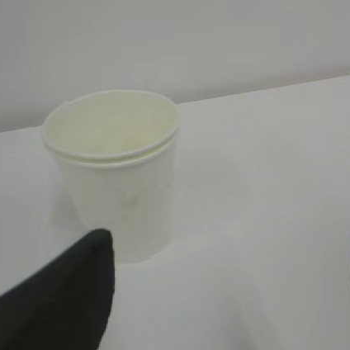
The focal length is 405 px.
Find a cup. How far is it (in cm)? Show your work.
Pixel: (115, 174)
Opposite edges: (62, 173), (172, 179)
Apparent span = sqrt((172 - 62)**2 + (179 - 173)**2) = 110 px
Real span ~ 5.8 cm
Depth = focal length * real span / apparent span = 405 * 5.8 / 110 = 21.4 cm
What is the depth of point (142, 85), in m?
0.427
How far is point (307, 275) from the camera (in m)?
0.242
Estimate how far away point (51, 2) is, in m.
0.351
